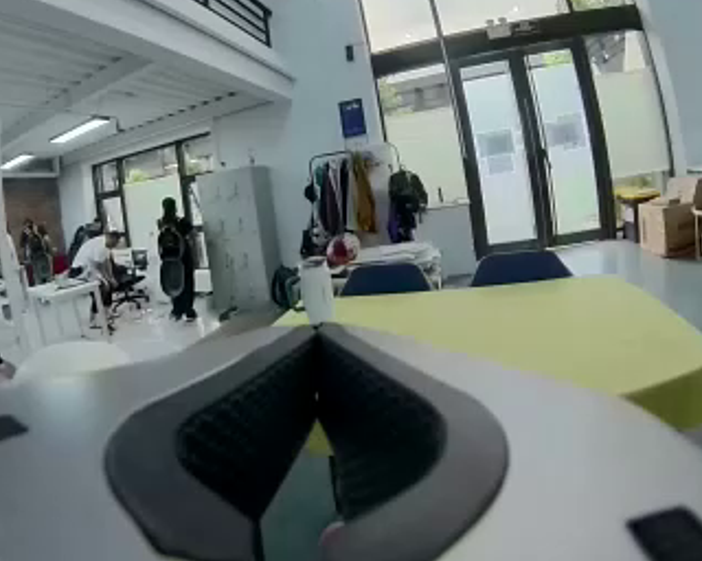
Range to the point at column 323, row 77?
[a] 13.89 m [b] 1.76 m [c] 6.97 m [d] 3.50 m
-> [d]
Work out whether the point at column 474, row 209 or the table located at column 569, row 340 is the more distant one.
[a] the table located at column 569, row 340 [b] the point at column 474, row 209
-> [b]
Find the difference in distance from the camera, the point at column 505, row 218 versus the point at column 387, row 255.
[a] 0.38 m [b] 0.78 m
-> [b]
So how far is the table located at column 569, row 340 from the point at column 505, row 218?
[a] 3.36 m [b] 1.71 m
-> [a]
What distance is the point at column 29, row 154 from the camera at?
[a] 1.24 m [b] 2.08 m [c] 3.49 m [d] 0.74 m
-> [c]
Quick one: depth of the point at column 391, row 66?
[a] 3.45 m [b] 5.22 m [c] 7.90 m [d] 2.28 m
-> [a]
Guess how far the point at column 424, row 27 is from the lens.
[a] 6.72 m [b] 3.21 m
-> [b]
